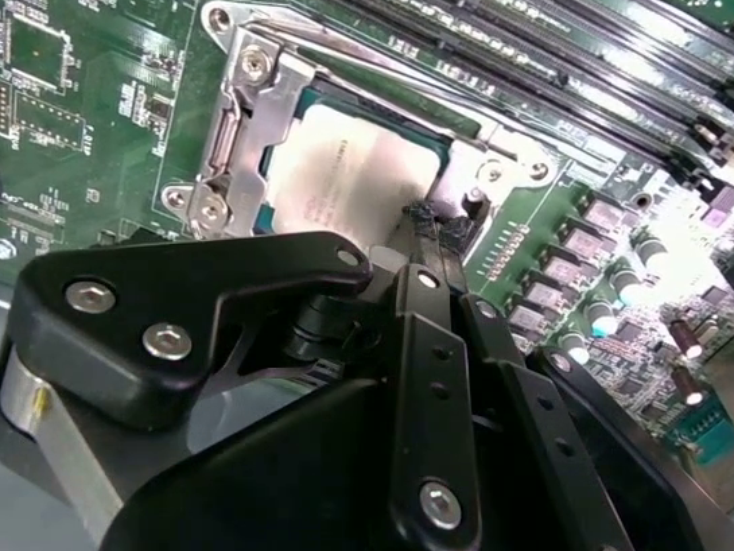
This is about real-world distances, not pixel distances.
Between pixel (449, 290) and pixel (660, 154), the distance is 0.071 meters.
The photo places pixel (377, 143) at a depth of 0.142 meters.
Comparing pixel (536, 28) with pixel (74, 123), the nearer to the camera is pixel (536, 28).
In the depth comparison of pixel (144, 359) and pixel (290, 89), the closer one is pixel (144, 359).
